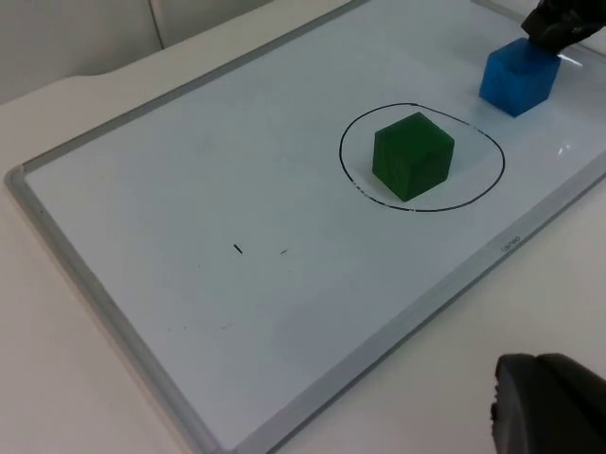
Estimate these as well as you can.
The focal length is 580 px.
[INFO] nearest pick (the blue cube located at <516, 77>, the green cube located at <414, 156>): The green cube.
[INFO] the green cube located at <414, 156> width, estimated: 75 mm.
